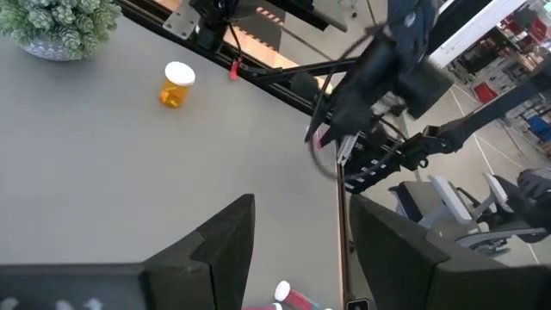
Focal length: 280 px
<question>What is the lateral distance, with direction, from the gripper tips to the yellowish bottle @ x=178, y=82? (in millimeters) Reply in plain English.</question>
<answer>The lateral offset of the yellowish bottle @ x=178, y=82 from the gripper fingertips is 164 millimeters left.</answer>
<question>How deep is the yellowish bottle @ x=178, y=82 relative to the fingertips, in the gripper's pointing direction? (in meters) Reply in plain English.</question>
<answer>The gripper's remaining advance to be level with the yellowish bottle @ x=178, y=82 is 0.344 meters.</answer>
